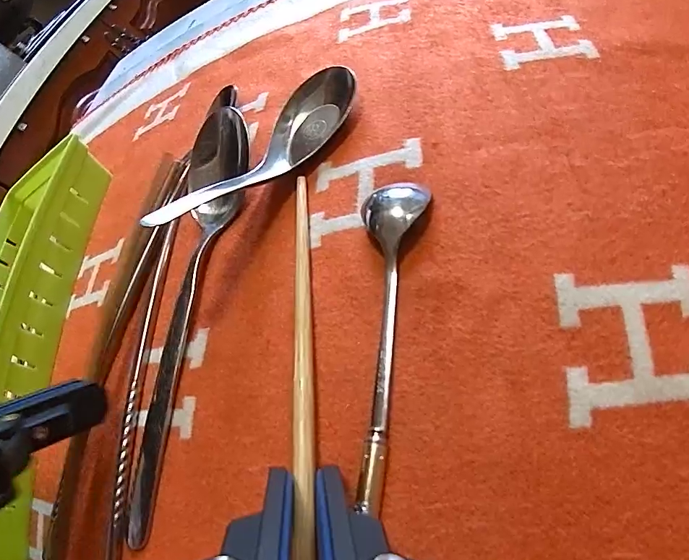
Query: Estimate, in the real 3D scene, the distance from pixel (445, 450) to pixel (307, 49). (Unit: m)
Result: Roughly 0.242 m
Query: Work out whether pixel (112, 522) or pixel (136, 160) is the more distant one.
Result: Pixel (136, 160)
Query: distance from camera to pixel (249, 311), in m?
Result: Roughly 0.167 m
